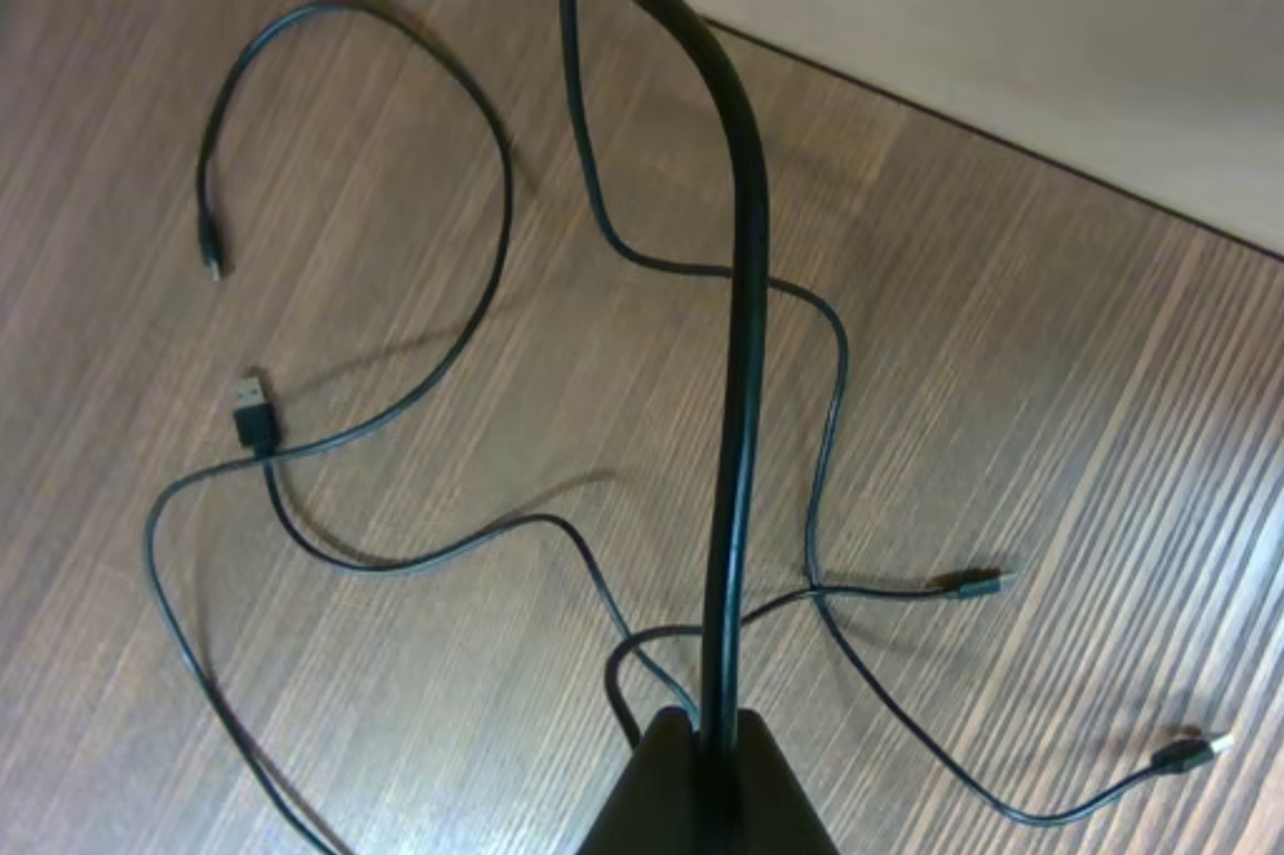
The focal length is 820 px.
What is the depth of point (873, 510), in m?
0.32
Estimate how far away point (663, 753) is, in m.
0.08
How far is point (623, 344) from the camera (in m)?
0.33
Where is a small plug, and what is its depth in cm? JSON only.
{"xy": [254, 409], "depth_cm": 34.1}
